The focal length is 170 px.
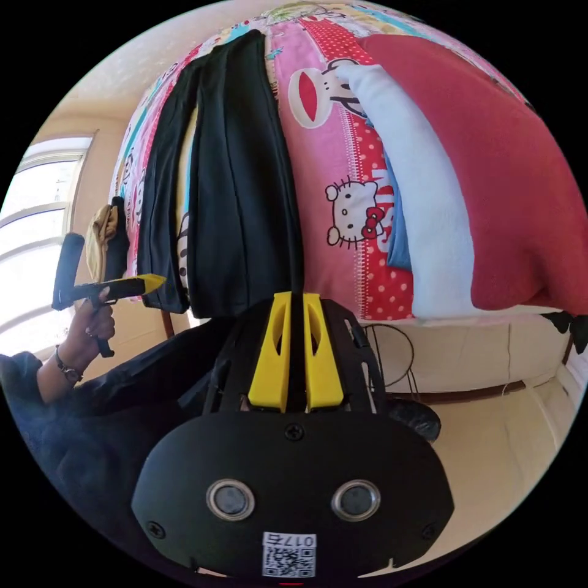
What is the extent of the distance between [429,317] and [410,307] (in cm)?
4.6

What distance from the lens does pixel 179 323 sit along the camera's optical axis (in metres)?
1.43

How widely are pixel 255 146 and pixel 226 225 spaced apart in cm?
11.9

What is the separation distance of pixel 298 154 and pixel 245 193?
84 mm

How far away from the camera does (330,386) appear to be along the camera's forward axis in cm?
6.3

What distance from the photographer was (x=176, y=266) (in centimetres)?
27.3

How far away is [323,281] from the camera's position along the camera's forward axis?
0.623 feet

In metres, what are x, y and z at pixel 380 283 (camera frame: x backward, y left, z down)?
(-0.167, -0.091, -0.016)

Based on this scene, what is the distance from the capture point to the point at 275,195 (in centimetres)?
18.5

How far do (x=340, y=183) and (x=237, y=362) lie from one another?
19.3 cm

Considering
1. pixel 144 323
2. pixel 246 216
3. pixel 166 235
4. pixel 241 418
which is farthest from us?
pixel 144 323

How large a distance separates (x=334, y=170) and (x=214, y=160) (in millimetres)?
199

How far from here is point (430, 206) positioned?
9.9 centimetres

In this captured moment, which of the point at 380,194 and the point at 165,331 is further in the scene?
the point at 165,331

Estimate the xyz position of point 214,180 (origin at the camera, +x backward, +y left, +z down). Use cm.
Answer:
(-21.3, 12.5, -18.3)

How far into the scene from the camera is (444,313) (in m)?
0.10

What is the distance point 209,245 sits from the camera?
236mm

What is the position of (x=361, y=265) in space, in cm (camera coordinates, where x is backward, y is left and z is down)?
(-17.0, -7.0, -3.5)

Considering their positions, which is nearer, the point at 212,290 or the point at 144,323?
the point at 212,290

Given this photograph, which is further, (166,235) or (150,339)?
(150,339)

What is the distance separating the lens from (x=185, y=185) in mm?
248

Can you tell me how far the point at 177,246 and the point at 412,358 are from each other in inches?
42.65

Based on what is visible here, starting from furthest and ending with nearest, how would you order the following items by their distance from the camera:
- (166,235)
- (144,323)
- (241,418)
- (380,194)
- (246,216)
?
(144,323)
(166,235)
(246,216)
(380,194)
(241,418)
